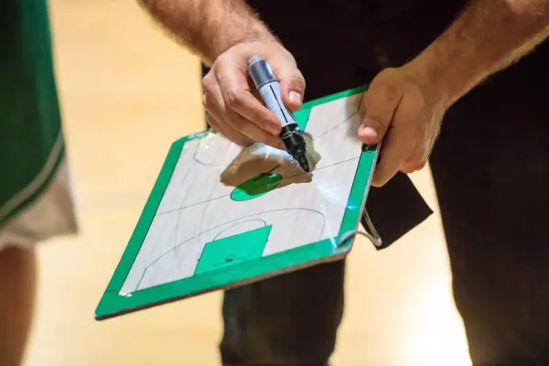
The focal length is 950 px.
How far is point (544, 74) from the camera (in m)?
1.10
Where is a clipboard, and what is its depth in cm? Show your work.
Position in the image: (246, 209)
Endpoints: (95, 311), (375, 146)
Apparent size = sqrt((375 - 95)^2 + (311 - 146)^2) = 325 px
True size: about 34.0 cm
Distance from the camera = focal length * true size / apparent size = 950 * 34.0 / 325 = 99.4 cm
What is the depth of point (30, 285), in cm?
120.4
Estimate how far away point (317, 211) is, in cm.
95.3
